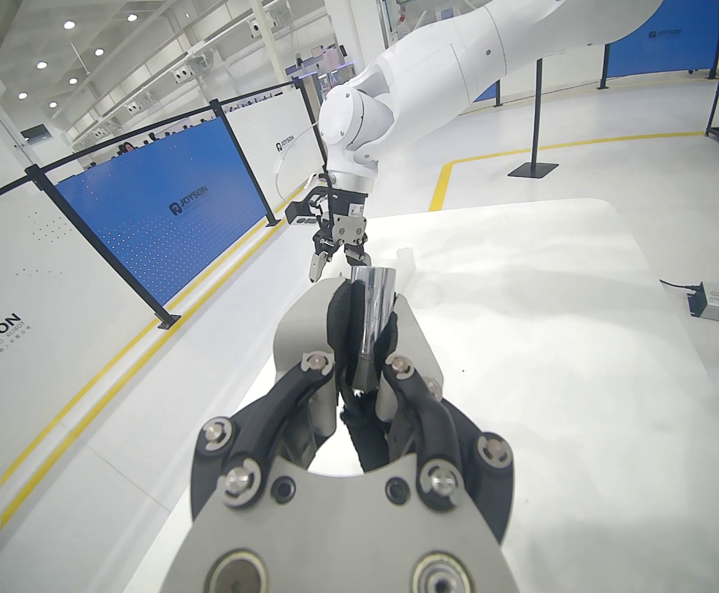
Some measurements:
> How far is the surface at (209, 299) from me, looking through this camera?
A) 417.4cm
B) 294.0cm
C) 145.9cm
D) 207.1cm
D)
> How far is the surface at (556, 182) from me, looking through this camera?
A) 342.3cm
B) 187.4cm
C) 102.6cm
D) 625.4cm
B)
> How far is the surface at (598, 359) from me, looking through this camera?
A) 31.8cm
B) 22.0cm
A)
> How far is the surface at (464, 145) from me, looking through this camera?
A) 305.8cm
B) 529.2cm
A)
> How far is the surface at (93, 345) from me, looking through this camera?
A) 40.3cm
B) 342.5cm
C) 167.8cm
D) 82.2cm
C)
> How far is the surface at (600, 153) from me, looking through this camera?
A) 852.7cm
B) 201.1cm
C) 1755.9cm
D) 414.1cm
B)
